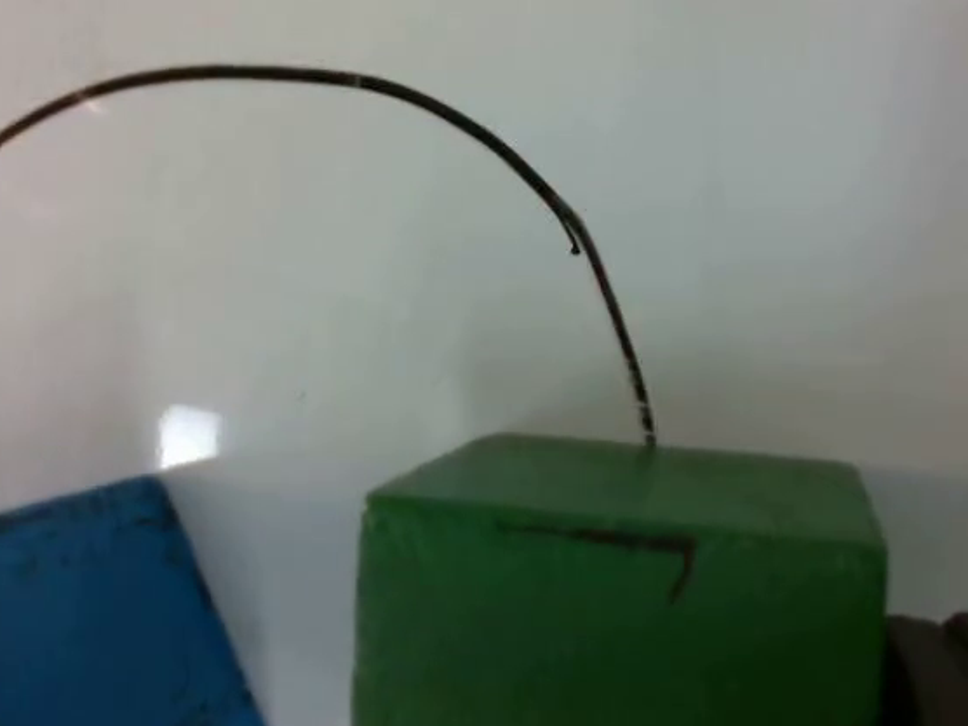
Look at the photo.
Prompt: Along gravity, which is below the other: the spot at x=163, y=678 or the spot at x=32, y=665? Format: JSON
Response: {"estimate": "spot at x=163, y=678"}

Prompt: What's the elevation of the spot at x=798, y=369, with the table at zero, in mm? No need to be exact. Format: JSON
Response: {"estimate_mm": 0}

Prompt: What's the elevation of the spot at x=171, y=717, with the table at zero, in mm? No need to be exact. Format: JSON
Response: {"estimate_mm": 22}

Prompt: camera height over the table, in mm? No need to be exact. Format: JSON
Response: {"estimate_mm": 148}

